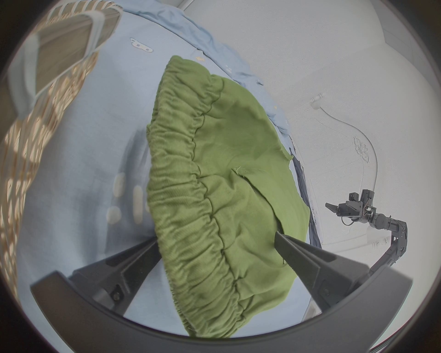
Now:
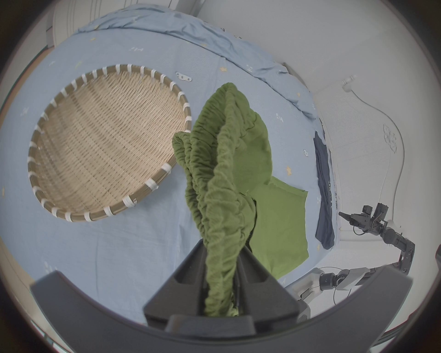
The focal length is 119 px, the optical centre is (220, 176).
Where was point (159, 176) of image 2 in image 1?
moved
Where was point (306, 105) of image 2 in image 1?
[281, 120]
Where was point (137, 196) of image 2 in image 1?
moved
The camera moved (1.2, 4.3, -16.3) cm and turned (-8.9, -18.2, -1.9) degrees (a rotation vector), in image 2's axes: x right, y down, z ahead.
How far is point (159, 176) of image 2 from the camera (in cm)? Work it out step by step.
In image 1: it moved, so can't triangulate
Depth by eye ≈ 13.1 cm
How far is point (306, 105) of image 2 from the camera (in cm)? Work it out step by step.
In image 1: (281, 120)
Lens distortion: too large to triangulate
Depth by eye ≈ 61.8 cm
